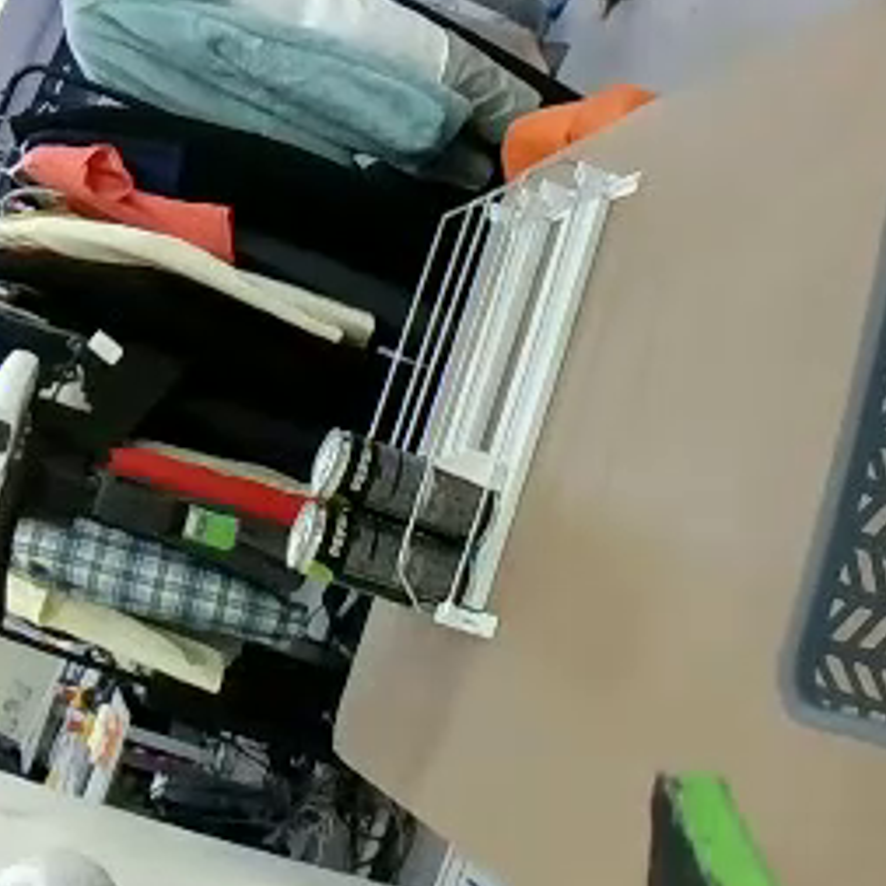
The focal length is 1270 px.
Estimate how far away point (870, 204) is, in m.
0.648
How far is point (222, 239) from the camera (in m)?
2.066
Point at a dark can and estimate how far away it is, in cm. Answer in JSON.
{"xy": [372, 478], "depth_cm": 97.5}
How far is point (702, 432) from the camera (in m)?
0.738
